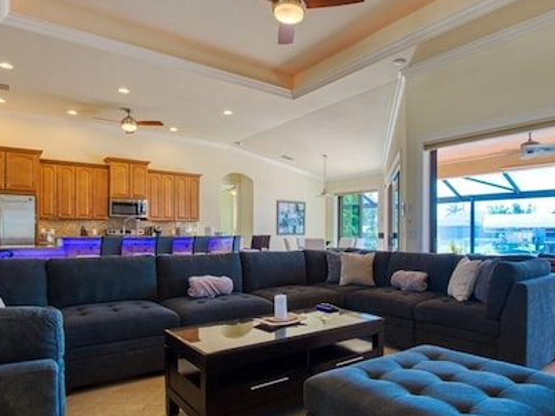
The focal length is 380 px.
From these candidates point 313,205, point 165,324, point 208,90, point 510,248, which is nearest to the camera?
point 165,324

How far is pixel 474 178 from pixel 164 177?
6667 mm

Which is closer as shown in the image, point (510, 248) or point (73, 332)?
point (73, 332)

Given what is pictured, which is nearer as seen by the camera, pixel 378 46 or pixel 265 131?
pixel 378 46

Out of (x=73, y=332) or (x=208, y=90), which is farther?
(x=208, y=90)

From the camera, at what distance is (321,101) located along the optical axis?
600 centimetres

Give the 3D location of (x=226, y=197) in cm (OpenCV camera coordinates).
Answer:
(-152, -28, 1219)

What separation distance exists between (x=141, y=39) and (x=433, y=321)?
439 cm

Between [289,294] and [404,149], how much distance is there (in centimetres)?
285

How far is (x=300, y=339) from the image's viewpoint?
2261mm

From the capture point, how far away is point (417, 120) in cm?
505

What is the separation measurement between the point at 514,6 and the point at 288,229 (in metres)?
7.57

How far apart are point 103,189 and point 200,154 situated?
2234 mm

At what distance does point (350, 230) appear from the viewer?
11184 mm

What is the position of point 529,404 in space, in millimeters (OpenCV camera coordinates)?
(905, 704, 1238)

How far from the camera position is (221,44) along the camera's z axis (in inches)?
197

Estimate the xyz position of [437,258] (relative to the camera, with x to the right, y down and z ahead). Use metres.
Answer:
(1.68, 0.53, 3.82)

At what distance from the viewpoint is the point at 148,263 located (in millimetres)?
3718

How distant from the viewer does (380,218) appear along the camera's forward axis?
969 cm

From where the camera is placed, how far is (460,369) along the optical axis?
160 cm

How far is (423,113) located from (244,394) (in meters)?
4.25

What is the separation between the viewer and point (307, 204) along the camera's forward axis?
11.1 m

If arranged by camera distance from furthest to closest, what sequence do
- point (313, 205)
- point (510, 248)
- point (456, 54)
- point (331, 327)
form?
1. point (313, 205)
2. point (510, 248)
3. point (456, 54)
4. point (331, 327)
